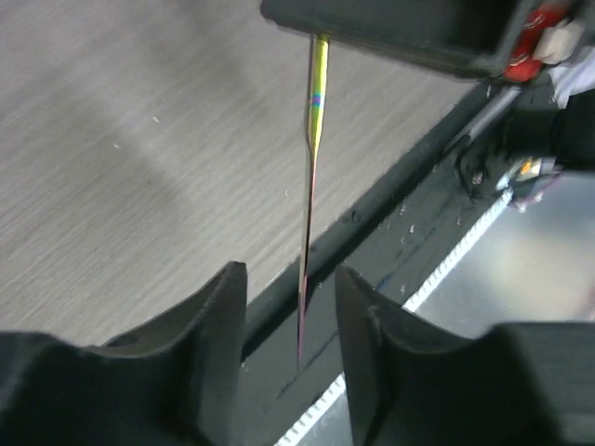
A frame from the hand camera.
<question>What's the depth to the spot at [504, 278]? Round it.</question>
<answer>21 inches</answer>
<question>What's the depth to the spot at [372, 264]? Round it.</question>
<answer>16 inches</answer>
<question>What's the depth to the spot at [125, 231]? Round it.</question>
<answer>11 inches</answer>
